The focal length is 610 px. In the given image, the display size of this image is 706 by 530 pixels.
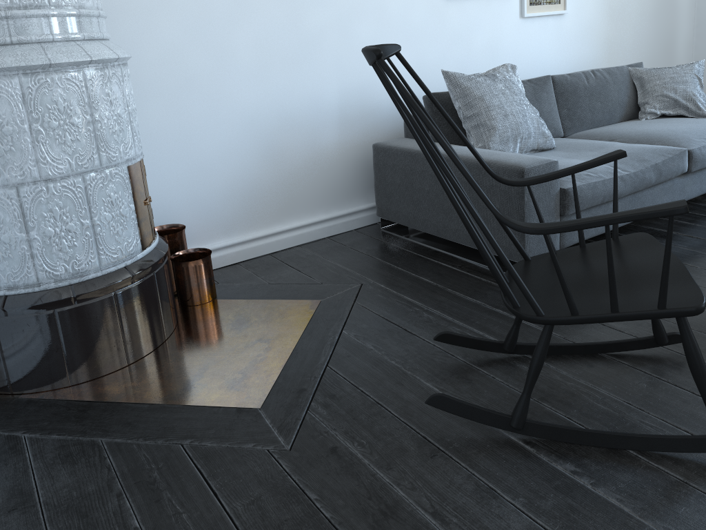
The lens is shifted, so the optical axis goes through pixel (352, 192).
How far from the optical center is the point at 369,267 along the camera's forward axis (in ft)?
9.18

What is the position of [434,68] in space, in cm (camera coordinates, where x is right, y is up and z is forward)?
(47, 72, 353)

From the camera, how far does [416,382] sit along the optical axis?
185cm

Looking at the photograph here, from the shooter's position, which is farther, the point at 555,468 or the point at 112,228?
the point at 112,228

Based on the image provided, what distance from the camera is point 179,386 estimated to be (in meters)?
1.93

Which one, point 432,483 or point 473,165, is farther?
point 473,165

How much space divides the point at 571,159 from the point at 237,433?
6.65 ft

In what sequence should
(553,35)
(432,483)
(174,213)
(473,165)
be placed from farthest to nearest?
(553,35) → (174,213) → (473,165) → (432,483)

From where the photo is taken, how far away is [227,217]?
2954 millimetres

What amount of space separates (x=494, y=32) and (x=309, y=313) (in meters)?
2.27

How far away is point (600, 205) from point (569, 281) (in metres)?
1.21

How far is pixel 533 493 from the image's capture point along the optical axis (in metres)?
1.37

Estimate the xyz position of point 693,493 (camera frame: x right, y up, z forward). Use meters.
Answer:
(0.75, -0.66, 1.33)

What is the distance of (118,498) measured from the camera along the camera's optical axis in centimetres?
146

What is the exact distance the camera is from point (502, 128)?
2.91 metres

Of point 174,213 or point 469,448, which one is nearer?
point 469,448

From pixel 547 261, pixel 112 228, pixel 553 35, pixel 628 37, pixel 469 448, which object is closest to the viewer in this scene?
pixel 469 448

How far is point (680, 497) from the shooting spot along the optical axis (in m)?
1.33

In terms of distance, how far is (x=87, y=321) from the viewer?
197 cm

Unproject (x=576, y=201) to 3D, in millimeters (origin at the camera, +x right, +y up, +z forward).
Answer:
(666, -26, 1812)

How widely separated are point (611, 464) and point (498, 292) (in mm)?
1011

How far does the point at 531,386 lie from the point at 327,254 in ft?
5.29

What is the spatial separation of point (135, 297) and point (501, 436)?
4.18ft
